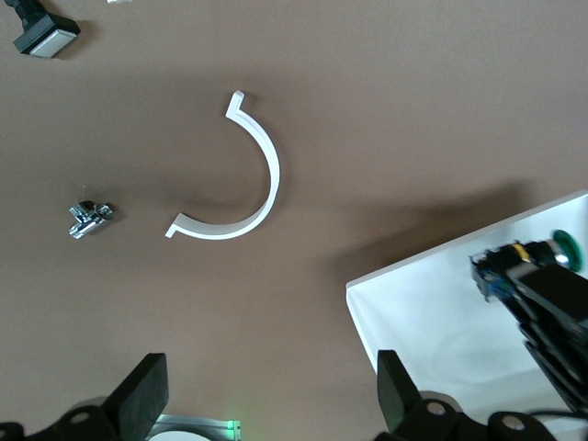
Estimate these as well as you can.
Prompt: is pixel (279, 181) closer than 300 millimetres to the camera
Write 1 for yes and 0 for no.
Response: 0

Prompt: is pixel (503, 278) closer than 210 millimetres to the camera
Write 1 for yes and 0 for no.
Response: 0

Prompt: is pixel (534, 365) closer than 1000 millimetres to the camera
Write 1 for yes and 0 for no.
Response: 1

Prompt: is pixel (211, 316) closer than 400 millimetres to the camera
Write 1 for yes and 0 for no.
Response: 0

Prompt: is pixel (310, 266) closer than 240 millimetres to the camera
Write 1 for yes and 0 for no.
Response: 0

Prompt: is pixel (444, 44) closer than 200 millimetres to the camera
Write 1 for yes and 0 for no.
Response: 0

